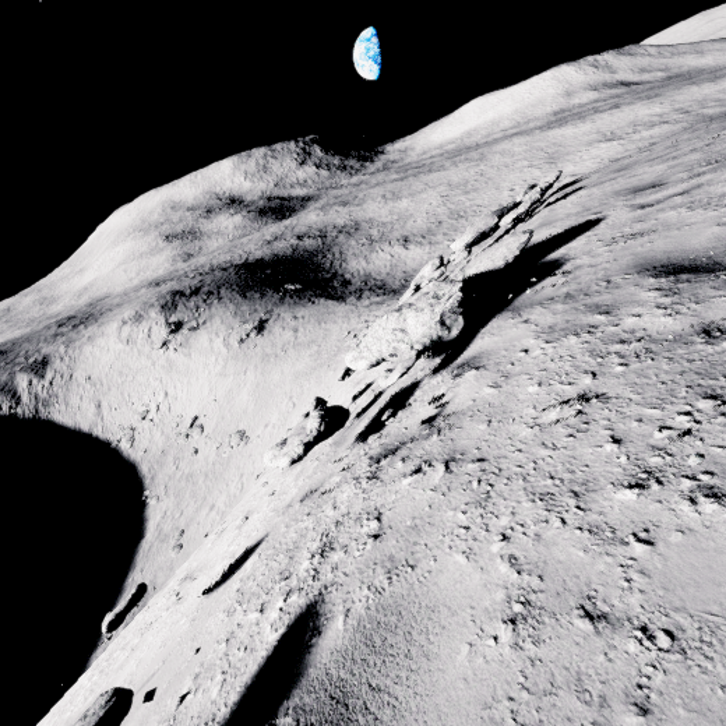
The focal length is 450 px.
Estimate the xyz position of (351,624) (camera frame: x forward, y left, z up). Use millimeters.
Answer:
(2015, 48, -1159)

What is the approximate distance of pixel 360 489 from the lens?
3.54 meters

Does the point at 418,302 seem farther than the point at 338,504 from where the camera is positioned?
Yes

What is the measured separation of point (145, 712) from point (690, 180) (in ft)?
26.7

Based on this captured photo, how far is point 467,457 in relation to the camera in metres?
2.70

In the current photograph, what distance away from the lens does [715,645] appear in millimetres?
1249

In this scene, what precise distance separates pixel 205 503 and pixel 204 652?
3879 centimetres

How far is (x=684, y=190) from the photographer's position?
5.55 metres

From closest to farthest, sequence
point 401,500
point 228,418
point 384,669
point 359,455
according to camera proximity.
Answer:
point 384,669
point 401,500
point 359,455
point 228,418

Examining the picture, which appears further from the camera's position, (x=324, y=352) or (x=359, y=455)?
(x=324, y=352)

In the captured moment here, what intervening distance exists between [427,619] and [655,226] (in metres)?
4.99

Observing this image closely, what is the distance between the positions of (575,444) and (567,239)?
16.1ft

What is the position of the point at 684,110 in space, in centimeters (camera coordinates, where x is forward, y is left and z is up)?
(6270, -4757, 3722)

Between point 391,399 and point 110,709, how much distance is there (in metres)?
3.95

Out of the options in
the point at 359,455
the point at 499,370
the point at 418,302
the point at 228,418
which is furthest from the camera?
the point at 228,418

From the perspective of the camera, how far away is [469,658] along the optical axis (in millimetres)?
1593

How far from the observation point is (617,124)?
7141 cm

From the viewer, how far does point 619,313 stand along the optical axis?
134 inches

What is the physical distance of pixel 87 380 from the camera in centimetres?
6317

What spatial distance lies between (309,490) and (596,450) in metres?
3.48

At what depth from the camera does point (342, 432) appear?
6519 mm

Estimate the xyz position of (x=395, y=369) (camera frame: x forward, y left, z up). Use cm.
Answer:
(454, -34, -6)

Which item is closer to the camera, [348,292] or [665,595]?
[665,595]
